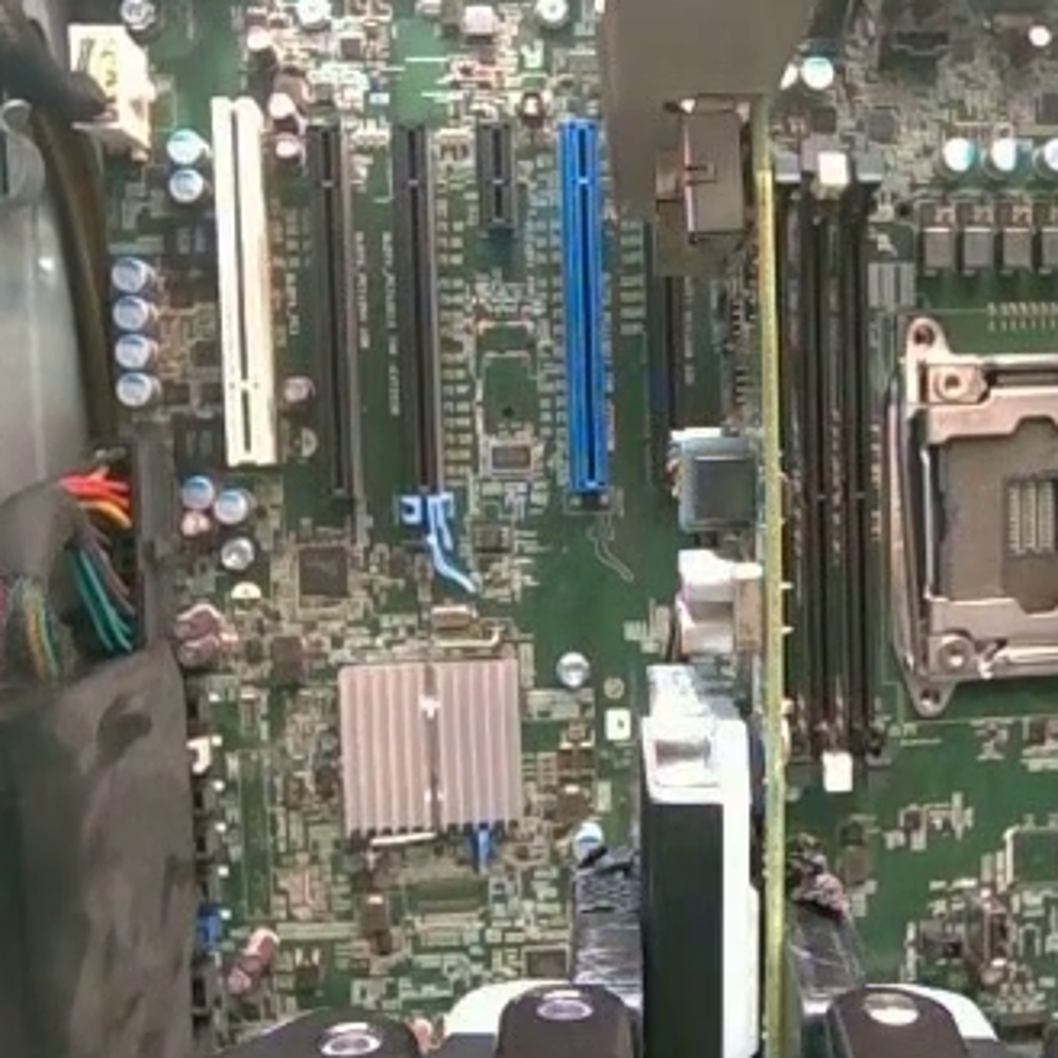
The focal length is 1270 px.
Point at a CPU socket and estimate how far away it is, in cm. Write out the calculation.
Position in the image: (1027, 461)
Edge pixels: (1025, 356), (1030, 678)
Apparent size = sqrt((1030 - 1025)^2 + (678 - 356)^2) = 322 px
Actual size: about 8.4 cm
Distance from the camera = focal length * actual size / apparent size = 1270 * 8.4 / 322 = 33.1 cm
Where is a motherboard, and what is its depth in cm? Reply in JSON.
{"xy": [458, 419], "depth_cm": 31.8}
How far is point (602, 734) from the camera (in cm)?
32.6
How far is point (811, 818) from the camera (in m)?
0.333
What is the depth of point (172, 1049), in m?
0.278
